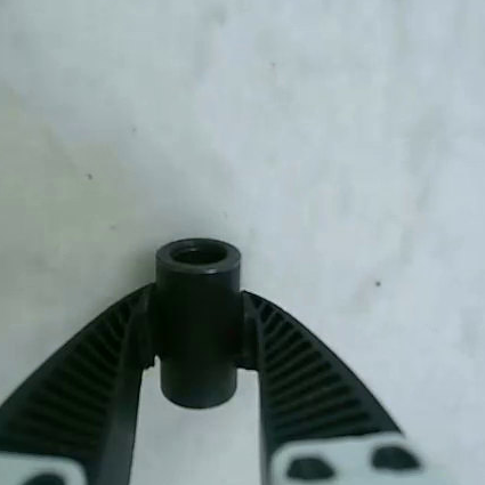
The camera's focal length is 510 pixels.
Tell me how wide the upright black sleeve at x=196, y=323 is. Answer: Something like 2.2 centimetres.
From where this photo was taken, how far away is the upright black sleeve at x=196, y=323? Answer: Its depth is about 11.5 centimetres.
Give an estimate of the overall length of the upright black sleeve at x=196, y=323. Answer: About 4.0 centimetres, I think.
